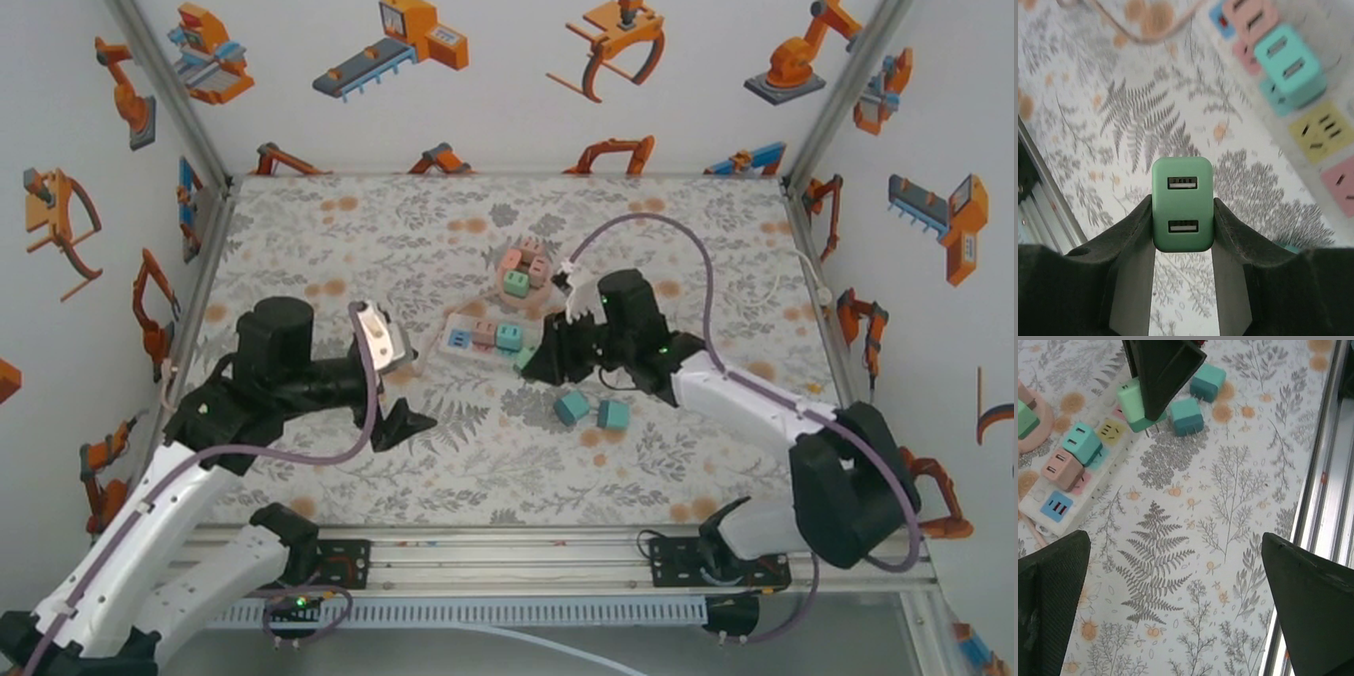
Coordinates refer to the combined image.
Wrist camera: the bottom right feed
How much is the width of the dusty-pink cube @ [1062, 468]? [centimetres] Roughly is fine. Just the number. 4
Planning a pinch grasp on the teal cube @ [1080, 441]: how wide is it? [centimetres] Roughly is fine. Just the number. 5
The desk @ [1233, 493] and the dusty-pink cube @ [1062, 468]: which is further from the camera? desk
